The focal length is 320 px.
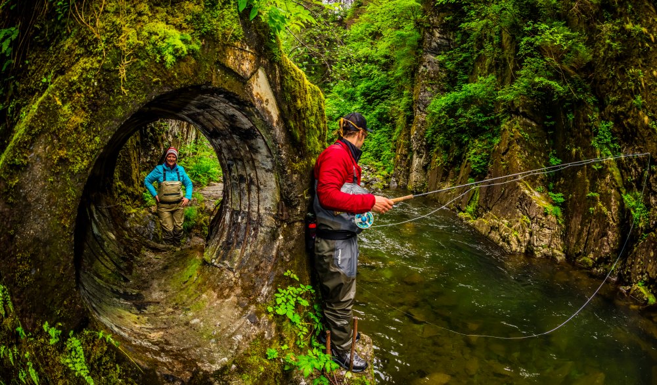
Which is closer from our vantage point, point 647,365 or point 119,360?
point 119,360

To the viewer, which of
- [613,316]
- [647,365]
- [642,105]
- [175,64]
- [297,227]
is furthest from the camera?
[642,105]

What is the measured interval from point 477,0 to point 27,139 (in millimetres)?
16742

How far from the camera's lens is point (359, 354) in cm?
421

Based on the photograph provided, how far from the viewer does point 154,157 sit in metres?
9.59

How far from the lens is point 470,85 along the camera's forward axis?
1350cm

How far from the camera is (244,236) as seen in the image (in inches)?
160

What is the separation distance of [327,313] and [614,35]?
394 inches

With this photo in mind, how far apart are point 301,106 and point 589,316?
22.4 ft

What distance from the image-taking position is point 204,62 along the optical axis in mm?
2912

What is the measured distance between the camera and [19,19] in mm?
2635

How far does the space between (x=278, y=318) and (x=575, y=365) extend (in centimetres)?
466

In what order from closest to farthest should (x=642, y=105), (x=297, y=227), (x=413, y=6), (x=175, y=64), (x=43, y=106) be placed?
(x=43, y=106) < (x=175, y=64) < (x=297, y=227) < (x=642, y=105) < (x=413, y=6)

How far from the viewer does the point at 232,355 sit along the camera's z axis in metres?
3.44

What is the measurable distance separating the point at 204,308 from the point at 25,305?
1.86m

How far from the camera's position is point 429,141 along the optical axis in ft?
54.9

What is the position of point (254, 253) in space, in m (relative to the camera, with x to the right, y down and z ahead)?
(-0.90, 0.74, 3.93)

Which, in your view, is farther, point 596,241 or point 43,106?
point 596,241

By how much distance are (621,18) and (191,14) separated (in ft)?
34.1

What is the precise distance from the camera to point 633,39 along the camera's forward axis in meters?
7.77

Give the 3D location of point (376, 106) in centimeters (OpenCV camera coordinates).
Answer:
(373, -660, 2495)

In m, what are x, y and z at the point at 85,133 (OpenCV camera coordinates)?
(-1.79, -0.43, 2.38)

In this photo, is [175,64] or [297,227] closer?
[175,64]
